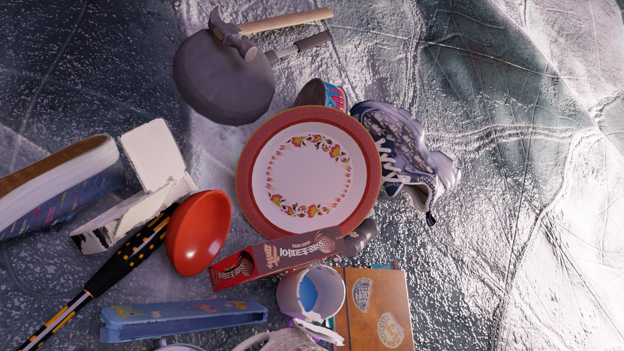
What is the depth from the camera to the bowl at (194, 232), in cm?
60.5
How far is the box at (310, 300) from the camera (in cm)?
62.0
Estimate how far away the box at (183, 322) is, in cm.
56.3
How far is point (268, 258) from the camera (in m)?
0.60
